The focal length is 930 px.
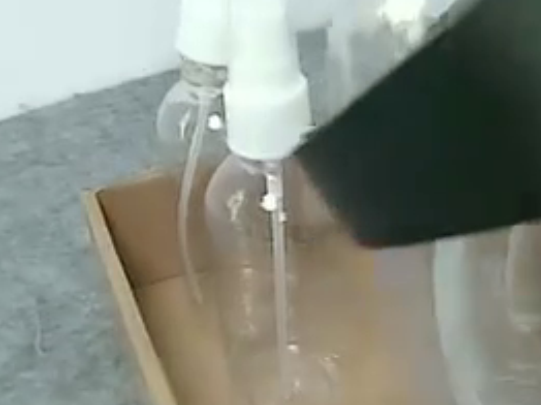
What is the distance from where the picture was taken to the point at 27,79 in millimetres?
476

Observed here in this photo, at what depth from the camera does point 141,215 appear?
332mm

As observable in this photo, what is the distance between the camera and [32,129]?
0.41 meters

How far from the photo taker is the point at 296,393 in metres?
0.29

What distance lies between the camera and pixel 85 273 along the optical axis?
1.102 feet

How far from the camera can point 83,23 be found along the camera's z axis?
47.7cm

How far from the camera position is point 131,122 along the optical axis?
40.9 cm

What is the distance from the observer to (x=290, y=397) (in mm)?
290
